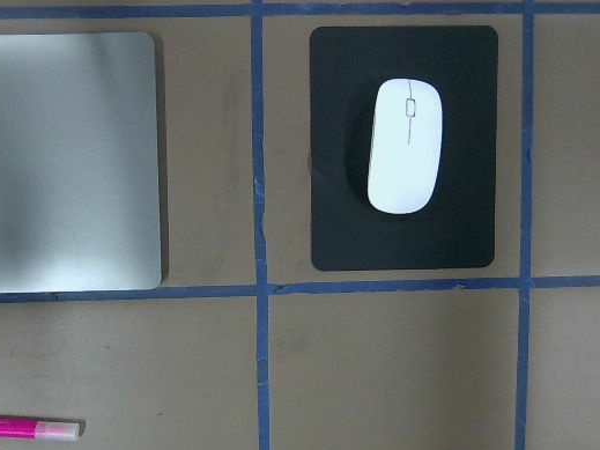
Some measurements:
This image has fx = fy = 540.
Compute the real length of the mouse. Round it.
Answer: 11 cm.
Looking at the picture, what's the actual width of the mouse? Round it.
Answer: 6 cm.
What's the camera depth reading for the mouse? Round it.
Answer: 45 cm.
